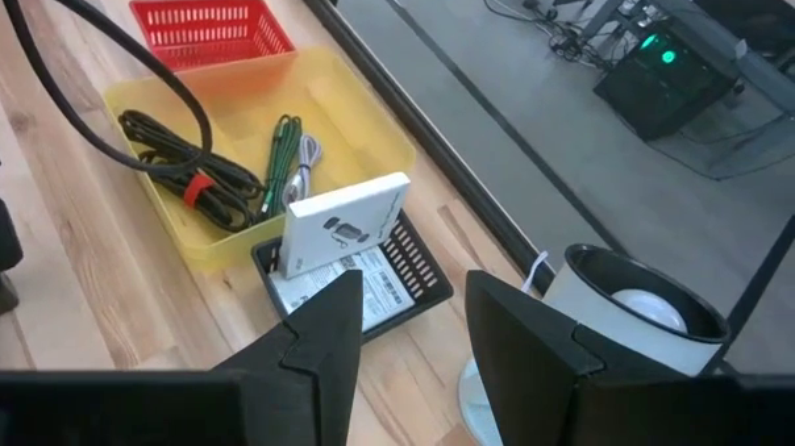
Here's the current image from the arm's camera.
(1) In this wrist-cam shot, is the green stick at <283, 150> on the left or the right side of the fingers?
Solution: I'd say left.
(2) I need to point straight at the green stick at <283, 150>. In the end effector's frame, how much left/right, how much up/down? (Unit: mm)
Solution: It's 113mm left and 47mm down in the gripper's frame.
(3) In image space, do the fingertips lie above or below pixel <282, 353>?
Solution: In the image, the fingertips are above pixel <282, 353>.
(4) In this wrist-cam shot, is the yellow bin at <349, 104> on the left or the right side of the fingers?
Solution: I'd say left.
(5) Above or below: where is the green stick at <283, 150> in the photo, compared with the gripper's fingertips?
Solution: The green stick at <283, 150> appears above the gripper's fingertips in the photo.
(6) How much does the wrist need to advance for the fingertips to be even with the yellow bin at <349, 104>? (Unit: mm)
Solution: Looks like 438mm.
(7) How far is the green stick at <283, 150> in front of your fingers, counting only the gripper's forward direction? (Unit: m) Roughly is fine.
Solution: Close to 0.37m.
